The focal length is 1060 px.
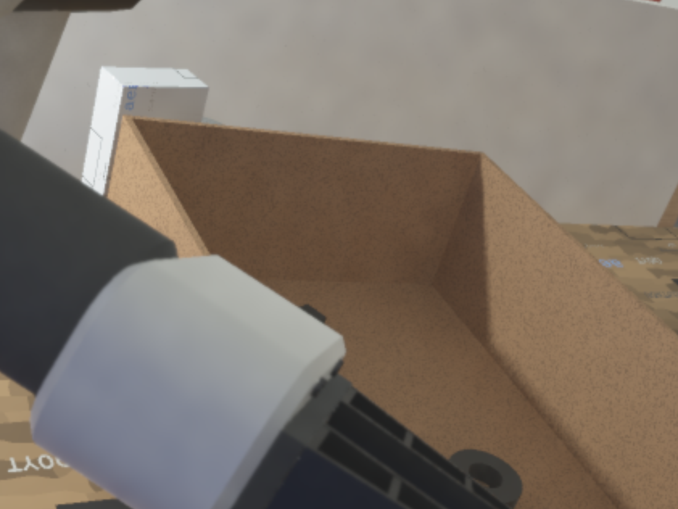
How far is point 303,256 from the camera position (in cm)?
113.3

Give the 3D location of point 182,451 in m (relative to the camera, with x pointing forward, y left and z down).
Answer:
(0.208, 0.031, 0.039)

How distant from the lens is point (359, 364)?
103.5 centimetres

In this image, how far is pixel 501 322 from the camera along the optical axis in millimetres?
1109

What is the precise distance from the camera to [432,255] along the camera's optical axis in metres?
1.205

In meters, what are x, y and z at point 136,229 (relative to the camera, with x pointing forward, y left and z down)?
(0.248, 0.047, -0.006)

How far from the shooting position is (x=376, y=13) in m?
1.494

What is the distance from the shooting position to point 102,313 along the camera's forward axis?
21.0 centimetres

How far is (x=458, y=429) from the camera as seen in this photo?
0.985 m

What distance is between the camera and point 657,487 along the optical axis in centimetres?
90.4

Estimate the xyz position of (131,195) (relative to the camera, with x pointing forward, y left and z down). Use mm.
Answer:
(946, 183, -51)

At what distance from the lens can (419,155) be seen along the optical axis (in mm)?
1122
